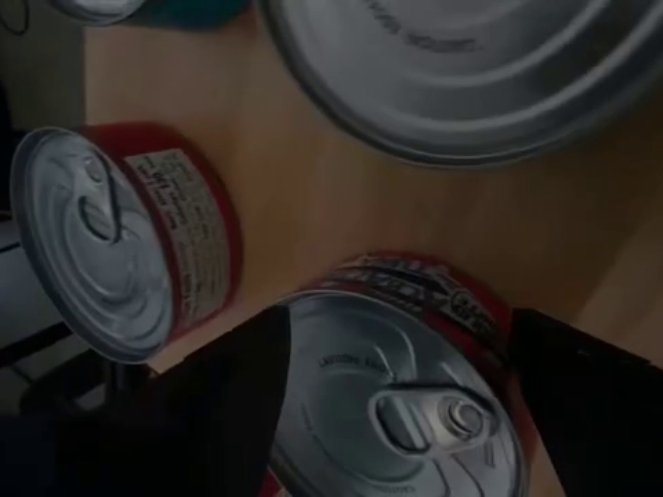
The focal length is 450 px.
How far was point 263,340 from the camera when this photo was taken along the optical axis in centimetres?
8.6

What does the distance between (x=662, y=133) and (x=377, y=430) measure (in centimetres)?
11.6

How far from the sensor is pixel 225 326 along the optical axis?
187mm

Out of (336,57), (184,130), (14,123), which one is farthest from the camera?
(14,123)

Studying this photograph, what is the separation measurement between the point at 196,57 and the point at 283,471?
0.136m

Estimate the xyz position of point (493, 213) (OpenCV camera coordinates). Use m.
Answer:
(0.042, -0.009, 0.114)

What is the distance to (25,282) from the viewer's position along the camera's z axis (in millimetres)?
2240

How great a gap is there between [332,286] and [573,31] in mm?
73

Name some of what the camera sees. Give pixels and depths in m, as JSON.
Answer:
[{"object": "red tin", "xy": [398, 401], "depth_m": 0.107}]

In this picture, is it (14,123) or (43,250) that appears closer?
(43,250)

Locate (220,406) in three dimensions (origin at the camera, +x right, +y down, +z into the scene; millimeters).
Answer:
(-16, 24, 68)

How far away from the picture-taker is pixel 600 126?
69 millimetres

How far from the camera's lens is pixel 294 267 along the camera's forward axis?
0.157 meters

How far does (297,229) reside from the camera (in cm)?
15.1

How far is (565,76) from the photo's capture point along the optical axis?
0.228 feet

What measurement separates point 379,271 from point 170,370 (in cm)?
6.2

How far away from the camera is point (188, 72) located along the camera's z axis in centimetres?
15.6
